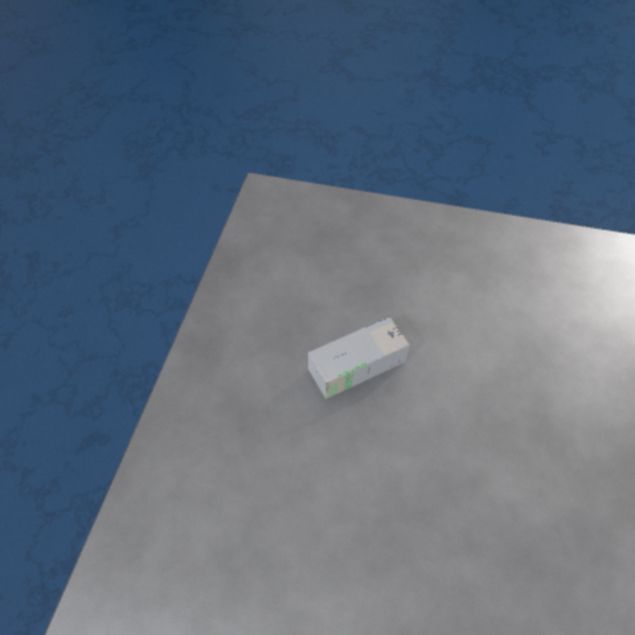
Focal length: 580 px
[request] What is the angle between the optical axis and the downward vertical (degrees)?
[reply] 34
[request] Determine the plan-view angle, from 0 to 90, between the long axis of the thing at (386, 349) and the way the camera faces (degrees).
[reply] 62
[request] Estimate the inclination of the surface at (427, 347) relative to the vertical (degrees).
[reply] 90
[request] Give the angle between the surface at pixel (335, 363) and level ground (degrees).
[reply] 0
